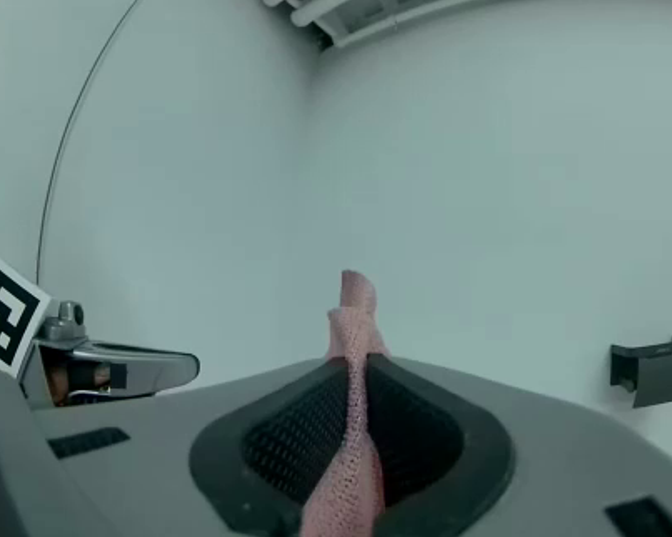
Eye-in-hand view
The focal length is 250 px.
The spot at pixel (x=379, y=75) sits 90.2 cm from the camera.
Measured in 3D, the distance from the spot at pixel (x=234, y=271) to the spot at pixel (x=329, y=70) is 111.3 cm.
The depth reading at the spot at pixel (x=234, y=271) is 82.1 cm.
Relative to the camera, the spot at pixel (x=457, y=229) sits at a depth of 65.7 cm.
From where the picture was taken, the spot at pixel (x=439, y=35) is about 75.9 cm away.
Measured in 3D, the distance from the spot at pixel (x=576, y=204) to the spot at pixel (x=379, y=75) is 92.2 cm.
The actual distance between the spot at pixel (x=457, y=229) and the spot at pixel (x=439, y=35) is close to 89.6 cm.
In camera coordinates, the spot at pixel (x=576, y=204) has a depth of 47.4 cm.
